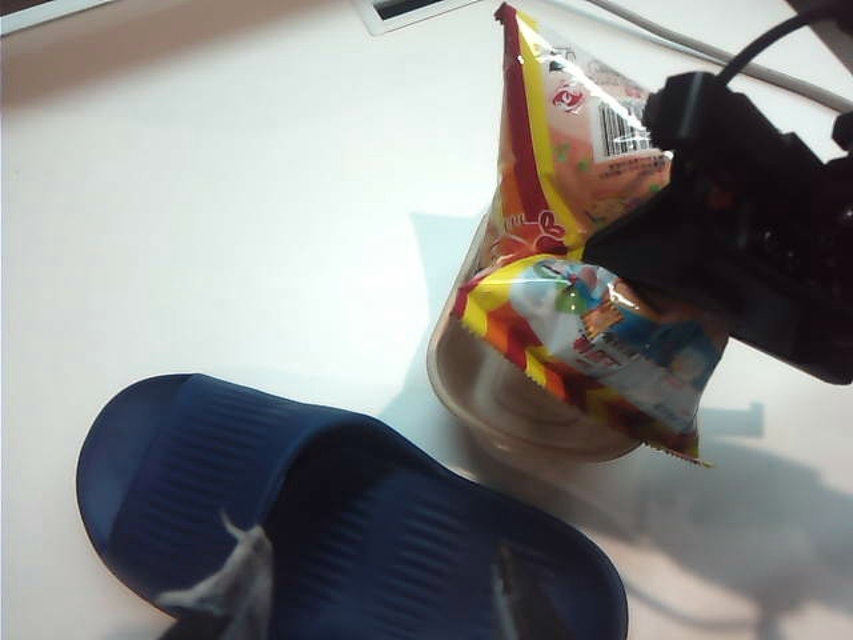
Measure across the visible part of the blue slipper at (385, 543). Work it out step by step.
Physical span ≈ 27.3 cm
Endpoints: (78, 468), (626, 603)
Apparent span = √((626 - 78)² + (603 - 468)²) = 564 px
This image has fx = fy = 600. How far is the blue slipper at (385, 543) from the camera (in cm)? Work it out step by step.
Depth = focal length · physical span / apparent span = 600 · 27.3 / 564 = 29.0 cm
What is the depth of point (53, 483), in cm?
33.5
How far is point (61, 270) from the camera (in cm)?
40.6
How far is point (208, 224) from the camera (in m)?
0.415
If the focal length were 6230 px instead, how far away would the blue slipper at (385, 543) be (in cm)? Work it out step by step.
Depth = focal length · physical span / apparent span = 6230 · 27.3 / 564 = 301.6 cm
